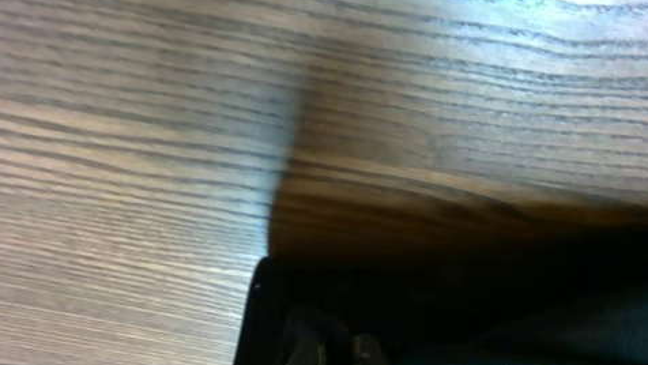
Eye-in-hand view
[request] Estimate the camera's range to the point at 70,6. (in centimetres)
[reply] 14.0 cm or so.
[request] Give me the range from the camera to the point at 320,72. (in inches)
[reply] Looks like 5.7 in.
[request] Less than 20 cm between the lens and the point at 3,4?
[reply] yes
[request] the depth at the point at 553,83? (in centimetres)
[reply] I'd estimate 14.0 cm.
